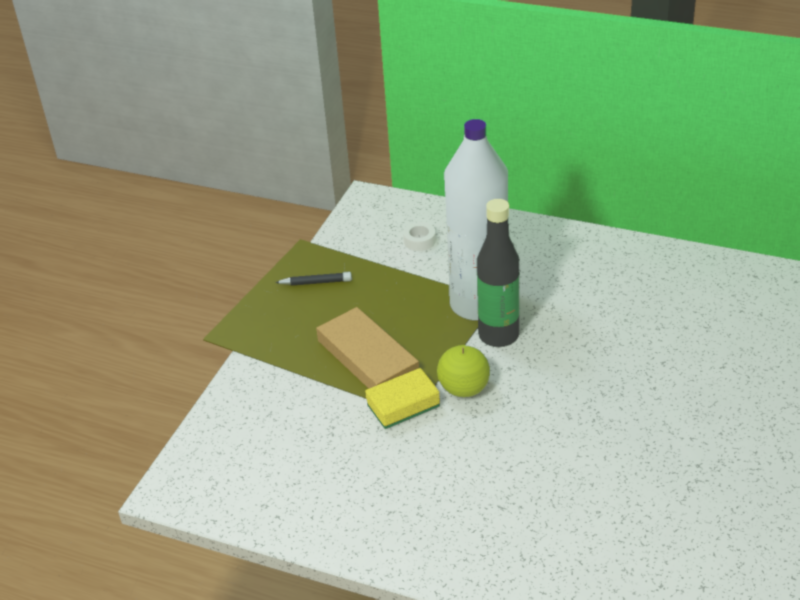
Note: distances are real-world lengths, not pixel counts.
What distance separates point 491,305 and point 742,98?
573 mm

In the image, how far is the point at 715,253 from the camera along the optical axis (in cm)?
191.3

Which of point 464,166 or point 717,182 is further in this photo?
point 717,182

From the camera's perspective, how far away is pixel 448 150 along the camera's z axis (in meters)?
2.24

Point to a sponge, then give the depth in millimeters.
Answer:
(402, 398), 1665 millimeters

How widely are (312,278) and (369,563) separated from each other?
21.41 inches

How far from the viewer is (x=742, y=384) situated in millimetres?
1693

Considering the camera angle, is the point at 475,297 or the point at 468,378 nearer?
the point at 468,378

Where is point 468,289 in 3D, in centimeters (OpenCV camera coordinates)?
(9.9, -1.5, 178.8)

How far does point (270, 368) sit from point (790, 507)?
2.400 feet

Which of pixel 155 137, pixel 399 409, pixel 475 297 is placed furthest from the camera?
pixel 155 137

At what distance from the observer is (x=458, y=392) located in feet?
5.50

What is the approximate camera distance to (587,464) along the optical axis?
1599mm

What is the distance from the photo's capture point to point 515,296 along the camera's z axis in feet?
5.68

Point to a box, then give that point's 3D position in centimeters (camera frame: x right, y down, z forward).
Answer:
(365, 348), at (-4.9, 6.9, 175.0)

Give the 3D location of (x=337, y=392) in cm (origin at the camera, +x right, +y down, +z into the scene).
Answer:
(-8.8, 13.0, 172.8)

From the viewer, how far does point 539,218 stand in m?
2.01

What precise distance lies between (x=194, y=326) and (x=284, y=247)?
334mm

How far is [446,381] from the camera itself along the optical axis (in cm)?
167.4
